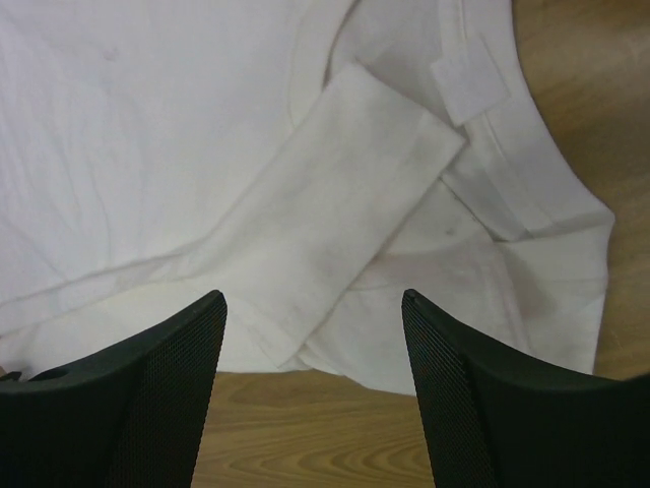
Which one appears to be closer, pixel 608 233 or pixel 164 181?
pixel 608 233

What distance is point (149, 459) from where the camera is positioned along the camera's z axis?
8.5cm

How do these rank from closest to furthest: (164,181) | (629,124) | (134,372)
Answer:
(134,372) → (629,124) → (164,181)

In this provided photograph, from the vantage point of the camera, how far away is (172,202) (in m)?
0.297

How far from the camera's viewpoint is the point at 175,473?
0.324 feet

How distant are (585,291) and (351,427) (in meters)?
0.176

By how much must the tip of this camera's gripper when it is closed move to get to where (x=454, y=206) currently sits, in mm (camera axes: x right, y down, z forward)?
(69, -39, 48)

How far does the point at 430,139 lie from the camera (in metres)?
0.191

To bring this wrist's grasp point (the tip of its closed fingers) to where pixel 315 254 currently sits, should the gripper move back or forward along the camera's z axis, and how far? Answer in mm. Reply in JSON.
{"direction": "forward", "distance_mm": 90}

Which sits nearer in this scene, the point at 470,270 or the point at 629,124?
the point at 629,124

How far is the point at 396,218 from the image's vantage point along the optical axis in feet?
0.700

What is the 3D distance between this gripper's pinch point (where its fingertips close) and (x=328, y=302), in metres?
0.093

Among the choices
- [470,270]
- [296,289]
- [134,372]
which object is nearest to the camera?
[134,372]

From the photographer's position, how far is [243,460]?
0.356m

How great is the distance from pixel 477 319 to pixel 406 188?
3.07 inches

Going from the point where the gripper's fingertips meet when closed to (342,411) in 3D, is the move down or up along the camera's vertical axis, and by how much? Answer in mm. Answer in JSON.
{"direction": "down", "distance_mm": 95}

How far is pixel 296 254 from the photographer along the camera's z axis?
0.245m

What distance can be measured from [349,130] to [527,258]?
106 mm

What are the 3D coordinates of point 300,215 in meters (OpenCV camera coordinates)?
(-0.016, -0.018, 0.233)

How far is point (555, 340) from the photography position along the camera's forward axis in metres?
0.193

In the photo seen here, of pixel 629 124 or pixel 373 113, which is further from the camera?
pixel 373 113

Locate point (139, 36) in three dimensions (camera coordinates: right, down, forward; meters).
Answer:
(-0.126, -0.141, 0.264)

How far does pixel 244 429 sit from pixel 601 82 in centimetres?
34.1

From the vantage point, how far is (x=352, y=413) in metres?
0.273

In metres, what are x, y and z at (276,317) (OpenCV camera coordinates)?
(-0.033, 0.047, 0.262)

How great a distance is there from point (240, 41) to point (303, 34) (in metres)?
0.043
